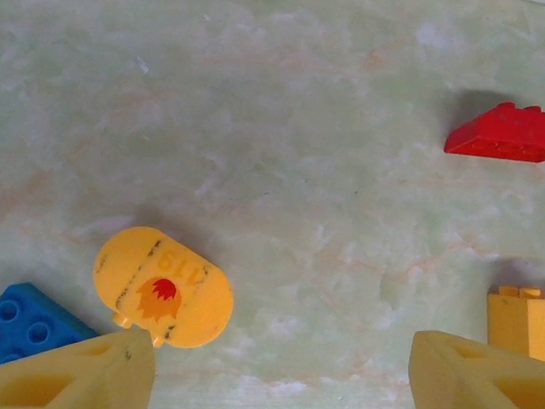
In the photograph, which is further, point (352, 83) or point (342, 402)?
point (352, 83)

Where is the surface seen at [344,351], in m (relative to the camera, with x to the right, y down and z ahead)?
(0.038, 0.078, 0.223)

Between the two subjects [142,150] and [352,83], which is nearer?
[142,150]

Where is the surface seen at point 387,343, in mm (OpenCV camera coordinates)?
(62, 75, 227)

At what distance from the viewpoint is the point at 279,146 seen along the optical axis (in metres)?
0.23

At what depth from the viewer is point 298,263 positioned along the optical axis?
0.738ft

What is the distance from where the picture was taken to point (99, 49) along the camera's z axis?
0.22 meters

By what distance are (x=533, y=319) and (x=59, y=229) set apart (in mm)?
240

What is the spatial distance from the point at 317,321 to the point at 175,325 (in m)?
0.08

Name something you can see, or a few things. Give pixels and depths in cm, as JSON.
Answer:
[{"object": "blue brick", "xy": [20, 325], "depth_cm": 18.5}, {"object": "yellow brick", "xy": [536, 329], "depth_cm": 20.7}]

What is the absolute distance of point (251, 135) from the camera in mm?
230

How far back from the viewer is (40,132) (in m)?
0.21

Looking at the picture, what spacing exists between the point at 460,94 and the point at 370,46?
6.3 cm

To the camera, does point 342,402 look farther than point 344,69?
No

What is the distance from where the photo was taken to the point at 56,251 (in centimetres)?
20.8

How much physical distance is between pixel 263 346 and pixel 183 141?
0.12 m

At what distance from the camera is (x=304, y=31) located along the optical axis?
24.2 centimetres

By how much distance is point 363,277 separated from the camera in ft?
0.75
